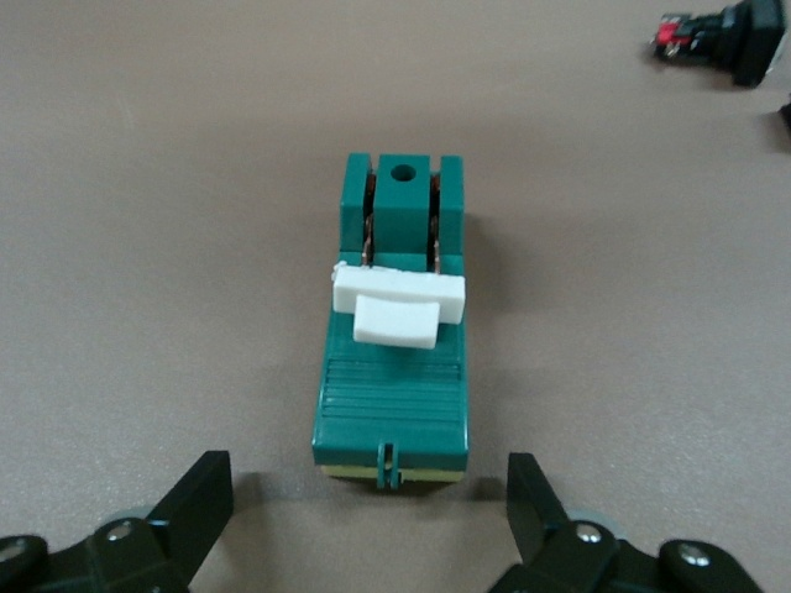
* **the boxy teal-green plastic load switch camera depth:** 135 mm
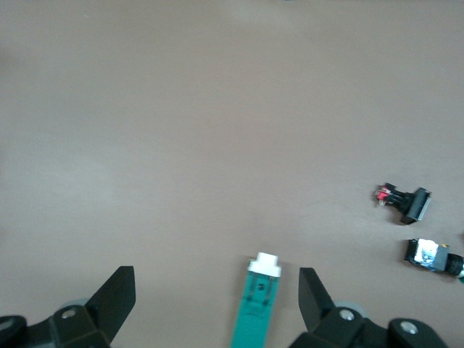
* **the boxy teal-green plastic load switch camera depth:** 368 mm
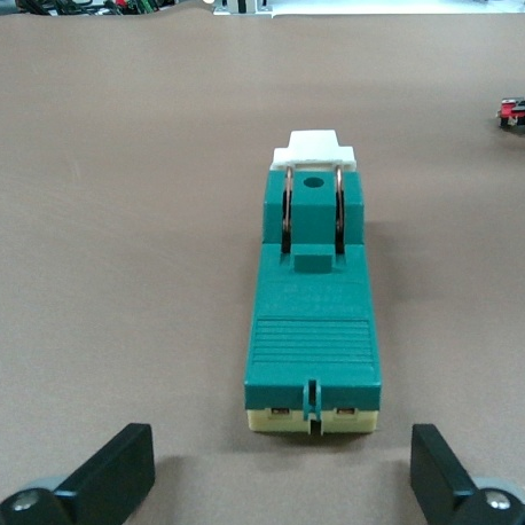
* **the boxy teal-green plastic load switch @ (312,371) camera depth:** 140 mm
